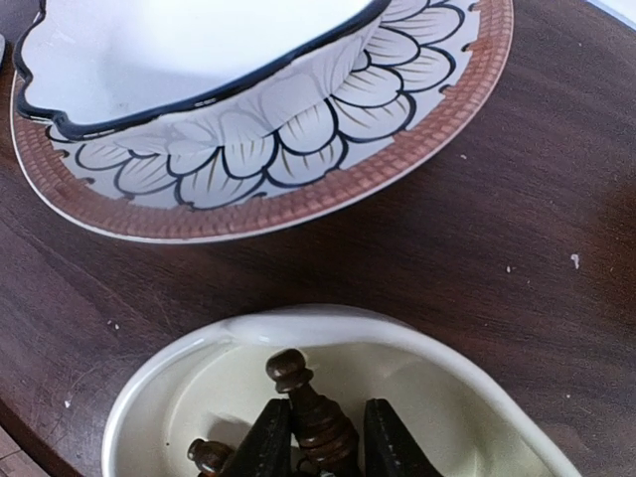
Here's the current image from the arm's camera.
1. 2.3 in: is the surface at (578, 178) farther than that from the camera?
A) No
B) Yes
B
2. So how far away from us is the surface at (59, 257) in this picture?
A) 2.7 in
B) 4.7 in
B
3. What's the depth of the surface at (378, 298) in this frame?
A) 4.3 in
B) 2.1 in
C) 1.0 in
D) 8.8 in
A
4. Distance of the surface at (78, 377) from the lens?
A) 4.4 in
B) 6.4 in
A
5. Of the surface at (269, 37) and the surface at (445, 350), which sits deeper in the scene?
A) the surface at (269, 37)
B) the surface at (445, 350)
A
6. How far away from the viewer does the surface at (78, 15) sit?
A) 2.5 in
B) 3.6 in
B
